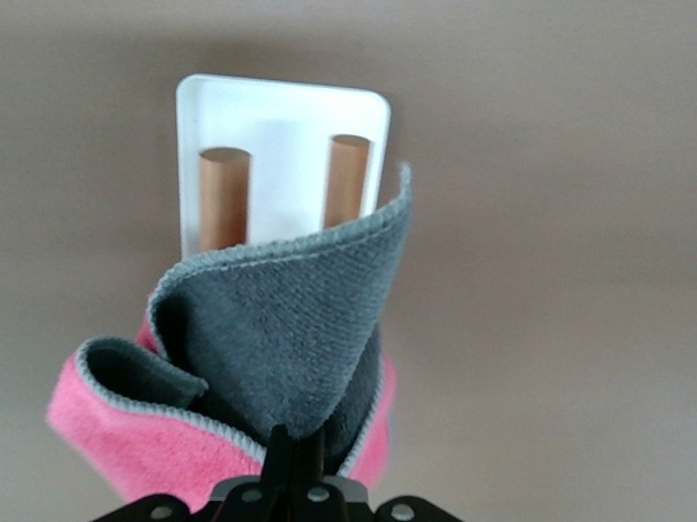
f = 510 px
Input: How far from the spot at (113, 179) is the spot at (162, 195) (inches)? Answer in a sentence.
Output: Measured in 3D, the distance from the spot at (162, 195) to the spot at (113, 179) is 1.0 inches.
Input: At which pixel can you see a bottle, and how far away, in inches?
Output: I don't see a bottle.
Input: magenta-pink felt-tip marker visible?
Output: Nope.
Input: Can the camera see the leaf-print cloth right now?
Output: Nope.
